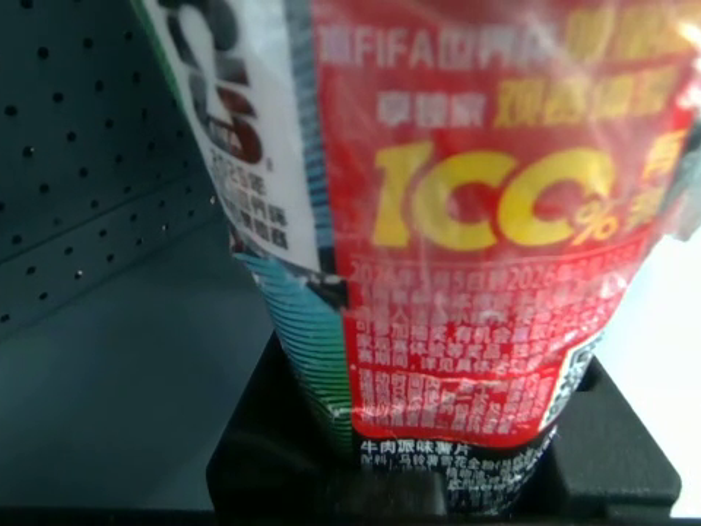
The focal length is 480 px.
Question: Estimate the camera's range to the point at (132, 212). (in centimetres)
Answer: 34.6 centimetres

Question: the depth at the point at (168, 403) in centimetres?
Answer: 28.9 centimetres

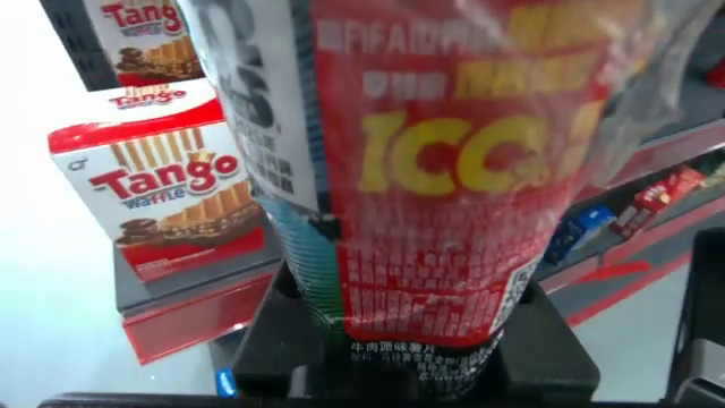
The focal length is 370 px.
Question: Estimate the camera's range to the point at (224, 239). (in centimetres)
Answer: 28.5 centimetres

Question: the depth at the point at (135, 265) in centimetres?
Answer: 26.5 centimetres

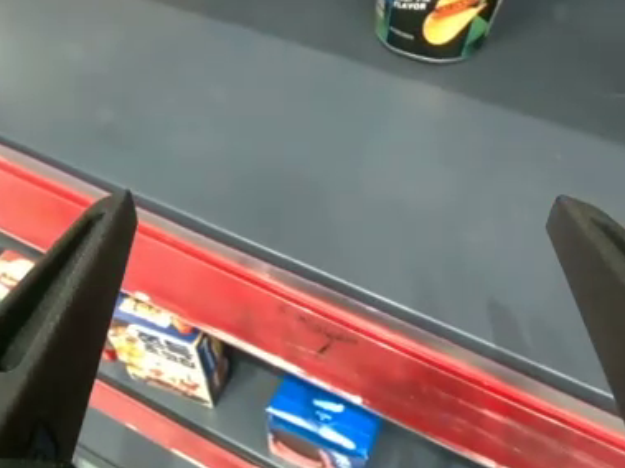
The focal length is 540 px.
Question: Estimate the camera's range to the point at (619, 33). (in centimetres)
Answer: 37.0 centimetres

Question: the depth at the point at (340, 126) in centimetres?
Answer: 29.7 centimetres

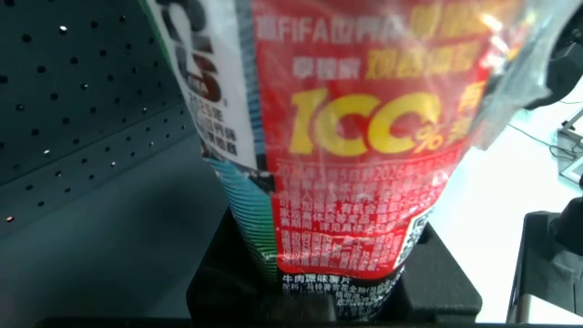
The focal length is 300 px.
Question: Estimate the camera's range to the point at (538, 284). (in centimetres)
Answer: 44.3 centimetres

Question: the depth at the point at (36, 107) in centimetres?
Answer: 24.0 centimetres

